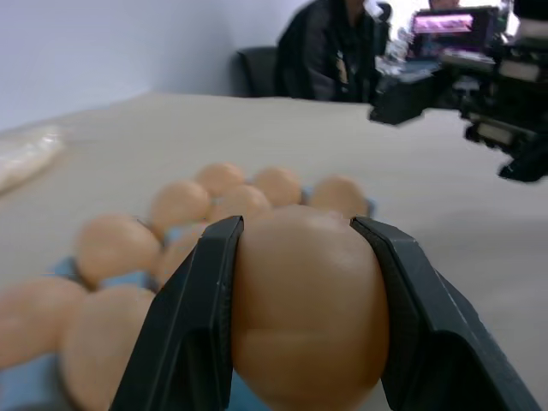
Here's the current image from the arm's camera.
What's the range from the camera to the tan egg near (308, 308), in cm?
Estimated at 7.0 cm.
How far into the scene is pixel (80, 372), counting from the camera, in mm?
I'd estimate 124 mm.
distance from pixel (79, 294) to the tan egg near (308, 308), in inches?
I get 5.1 in.
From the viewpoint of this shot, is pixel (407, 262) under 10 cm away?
Yes.
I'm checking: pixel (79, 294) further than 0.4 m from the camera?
No.
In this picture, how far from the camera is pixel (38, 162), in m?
Roughly 0.388 m from the viewpoint.
